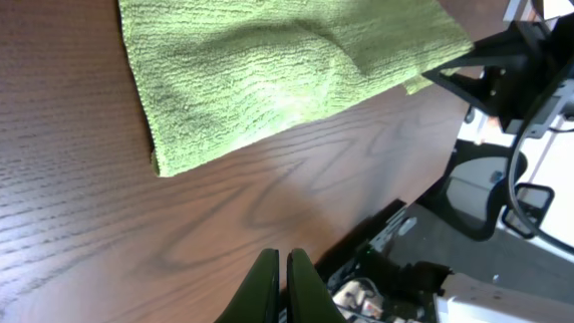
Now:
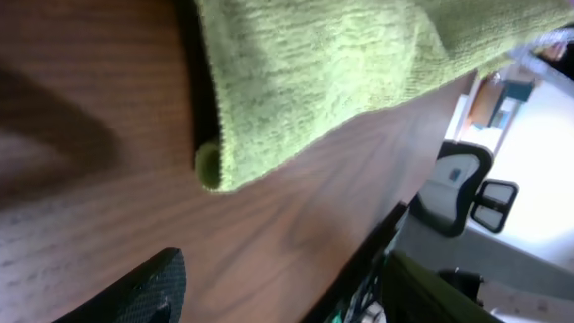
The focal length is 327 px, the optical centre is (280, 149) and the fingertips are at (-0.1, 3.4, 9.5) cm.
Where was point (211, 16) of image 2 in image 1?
[142, 79]
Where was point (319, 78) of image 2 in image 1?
[231, 106]
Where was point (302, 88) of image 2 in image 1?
[218, 113]
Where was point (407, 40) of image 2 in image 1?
[321, 72]
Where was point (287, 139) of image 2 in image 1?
[207, 146]
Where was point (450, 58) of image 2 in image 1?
[364, 83]
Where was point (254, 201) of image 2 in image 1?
[205, 186]
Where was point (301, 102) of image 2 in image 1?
[218, 121]
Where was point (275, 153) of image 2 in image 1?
[199, 155]
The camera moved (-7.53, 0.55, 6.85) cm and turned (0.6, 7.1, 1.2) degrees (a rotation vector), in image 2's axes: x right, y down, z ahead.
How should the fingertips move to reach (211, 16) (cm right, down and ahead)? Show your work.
In image 1: (142, 79)
Lens distortion: small
Without the rotation = (142, 79) rotated by (-0.6, -7.1, -1.2) degrees = (90, 82)
Shift in x = 90 - 211 = -121 px
Pixels from centre = 90 - 280 = -190 px
Depth = (focal length · move right - pixels from centre · move ahead) / shift = (327 · (-7.53) - (-190) · 6.85) / (-121) = (-2462.31 - (-1301.5)) / (-121) = -1160.81 / (-121) = 9.6 cm
Right of the camera = (x - centre x) · depth / focal length = (211 - 280) · 9.6 / 327 = -2.0 cm
Down from the camera = (y - centre y) · depth / focal length = (16 - 149) · 9.6 / 327 = -3.9 cm
From the fingertips = (right, down, depth) - fingertips = (-2.0, -3.9, 9.6) - (-0.1, 3.4, 9.5) = (-1.9, -7.3, 0.1) cm
Would closing now pinch that exact spot? no
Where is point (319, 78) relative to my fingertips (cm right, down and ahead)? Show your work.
In image 1: (231, 106)
Lens distortion: small
Without the rotation = (231, 106) rotated by (-0.6, -7.1, -1.2) degrees = (188, 110)
Shift in x = 188 - 319 = -131 px
Pixels from centre = 188 - 280 = -92 px
Depth = (focal length · move right - pixels from centre · move ahead) / shift = (327 · (-7.53) - (-92) · 6.85) / (-131) = (-2462.31 - (-630.2)) / (-131) = -1832.11 / (-131) = 14.0 cm
Right of the camera = (x - centre x) · depth / focal length = (319 - 280) · 14.0 / 327 = 1.7 cm
Down from the camera = (y - centre y) · depth / focal length = (78 - 149) · 14.0 / 327 = -3.0 cm
From the fingertips = (right, down, depth) - fingertips = (1.7, -3.0, 14.0) - (-0.1, 3.4, 9.5) = (1.8, -6.4, 4.5) cm
Would closing now pinch that exact spot? no
